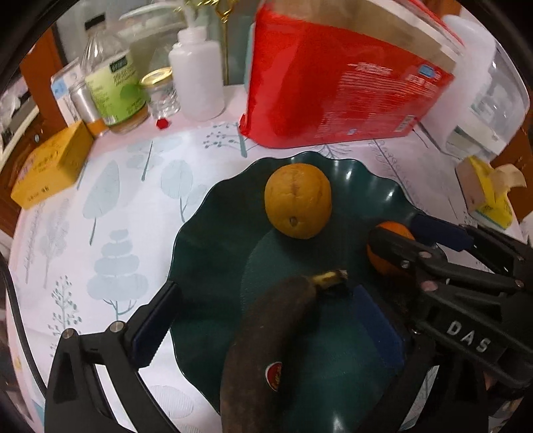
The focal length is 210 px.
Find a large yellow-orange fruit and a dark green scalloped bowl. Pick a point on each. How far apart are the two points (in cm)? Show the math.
Large yellow-orange fruit: pixel (298, 202), depth ≈ 13.3 cm
Dark green scalloped bowl: pixel (206, 253), depth ≈ 14.3 cm
Difference in the image plane ≈ 7.3 cm
Depth difference = 14.3 − 13.3 = 1.0 cm
Straight-line distance = √(difference in the image plane² + depth difference²) = √(7.3² + 1.0²) = 7.4 cm
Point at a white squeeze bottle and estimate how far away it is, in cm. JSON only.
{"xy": [196, 80], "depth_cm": 18.3}
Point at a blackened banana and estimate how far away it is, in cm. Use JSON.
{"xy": [266, 336], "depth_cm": 9.7}
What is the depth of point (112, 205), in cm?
17.5
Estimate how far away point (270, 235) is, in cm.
16.5
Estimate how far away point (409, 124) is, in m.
0.219
